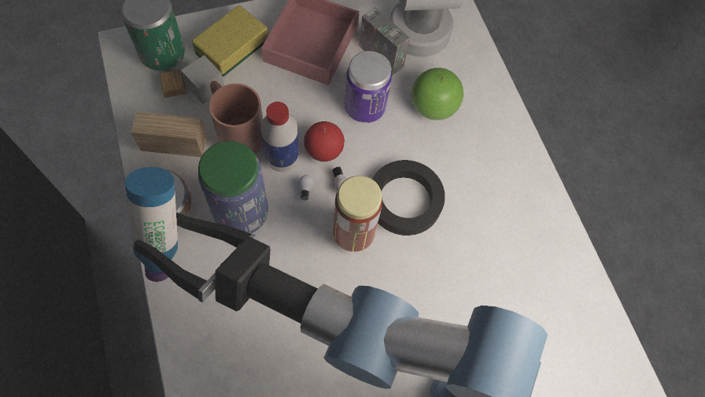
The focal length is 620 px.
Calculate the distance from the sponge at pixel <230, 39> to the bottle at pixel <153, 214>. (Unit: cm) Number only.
42.2
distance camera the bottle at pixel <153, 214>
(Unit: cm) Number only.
66.7
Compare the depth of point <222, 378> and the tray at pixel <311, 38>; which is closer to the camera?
point <222, 378>
